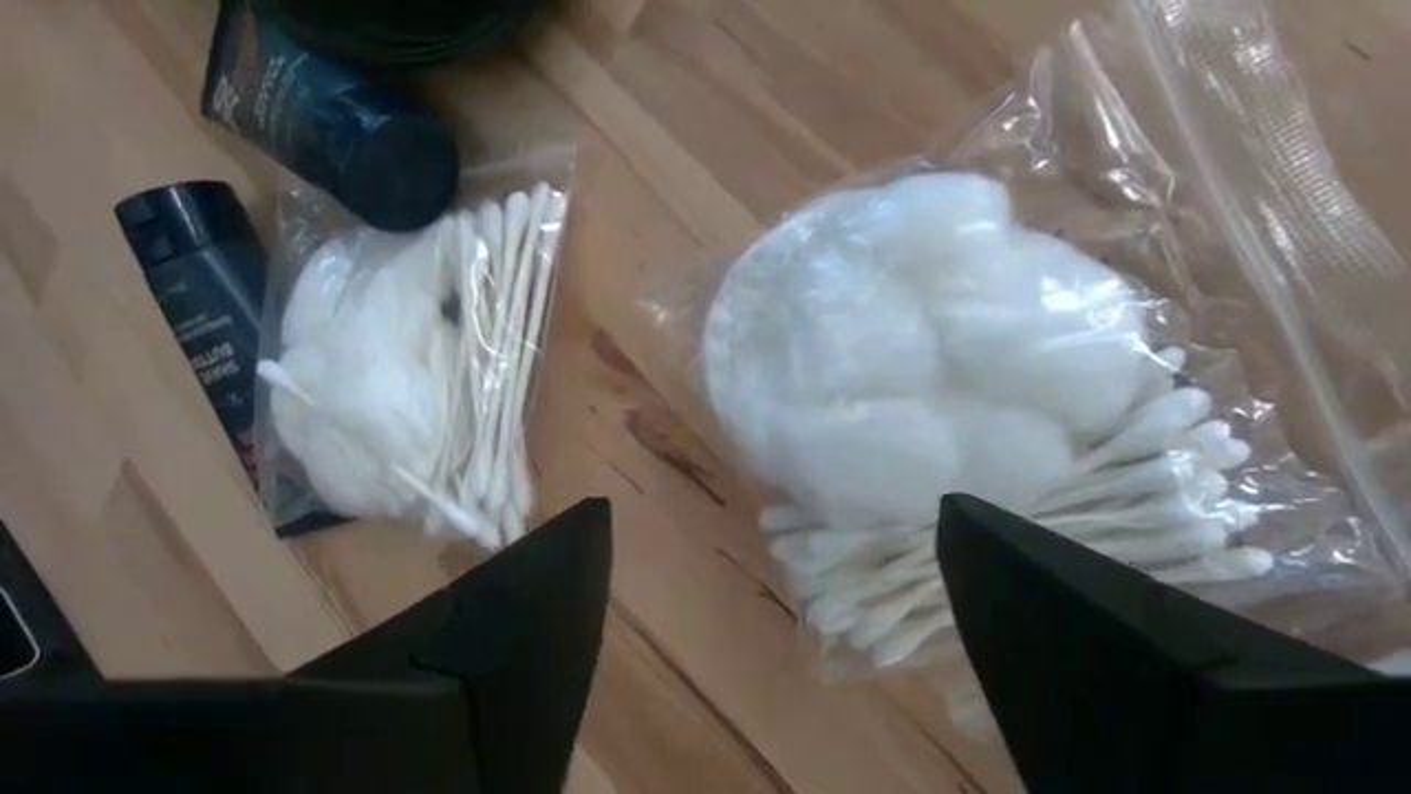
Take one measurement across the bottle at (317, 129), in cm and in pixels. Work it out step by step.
True size ≈ 2.9 cm
Edges: (291, 170), (356, 73)
Size in pixels = √((356 − 291)² + (170 − 73)²) = 117 px
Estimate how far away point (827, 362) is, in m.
0.127
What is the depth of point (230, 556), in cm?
24.1
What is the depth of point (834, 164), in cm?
14.4
